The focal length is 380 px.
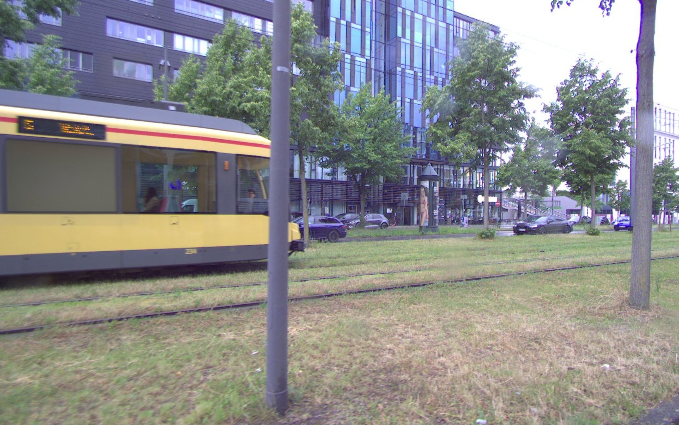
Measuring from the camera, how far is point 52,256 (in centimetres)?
674

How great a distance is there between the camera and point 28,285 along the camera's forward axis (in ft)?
22.1

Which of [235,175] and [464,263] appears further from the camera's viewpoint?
[235,175]

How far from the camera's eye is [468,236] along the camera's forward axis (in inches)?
752

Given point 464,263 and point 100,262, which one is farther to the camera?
point 464,263

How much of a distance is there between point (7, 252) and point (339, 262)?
6.34m

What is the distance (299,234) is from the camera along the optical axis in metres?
9.14

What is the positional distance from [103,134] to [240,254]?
3337 millimetres

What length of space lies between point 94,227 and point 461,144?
50.9 ft

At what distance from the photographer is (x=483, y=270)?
8.62 metres

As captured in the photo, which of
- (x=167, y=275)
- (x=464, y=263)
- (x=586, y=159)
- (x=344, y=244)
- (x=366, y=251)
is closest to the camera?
(x=167, y=275)

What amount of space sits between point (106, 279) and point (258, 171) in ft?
11.6

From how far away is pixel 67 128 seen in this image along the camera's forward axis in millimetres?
6904

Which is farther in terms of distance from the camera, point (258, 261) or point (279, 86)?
point (258, 261)

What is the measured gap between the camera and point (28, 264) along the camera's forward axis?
6604mm

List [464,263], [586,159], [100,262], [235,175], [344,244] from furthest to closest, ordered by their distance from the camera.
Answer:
[586,159]
[344,244]
[235,175]
[464,263]
[100,262]

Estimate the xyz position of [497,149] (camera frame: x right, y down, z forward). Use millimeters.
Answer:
(8034, -3067, 19062)

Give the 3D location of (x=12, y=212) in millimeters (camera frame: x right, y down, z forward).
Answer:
(-5381, 3, 6510)

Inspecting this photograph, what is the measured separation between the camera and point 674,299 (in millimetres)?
5651

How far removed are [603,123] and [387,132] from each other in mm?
14021

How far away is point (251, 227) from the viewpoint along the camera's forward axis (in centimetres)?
841

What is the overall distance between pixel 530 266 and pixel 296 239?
5.71 meters

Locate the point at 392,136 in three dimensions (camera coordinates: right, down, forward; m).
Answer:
(3.96, -5.47, 28.36)
